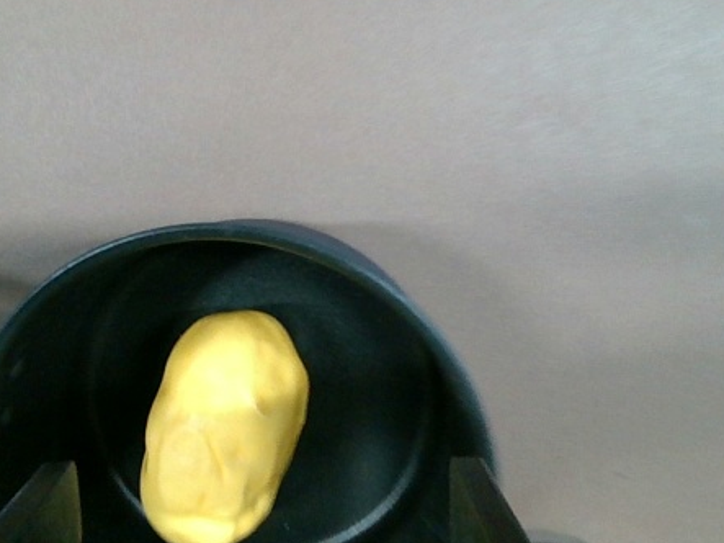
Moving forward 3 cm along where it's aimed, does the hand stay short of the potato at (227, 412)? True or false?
True
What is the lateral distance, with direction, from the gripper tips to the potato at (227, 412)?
About 16 mm to the left, I think.
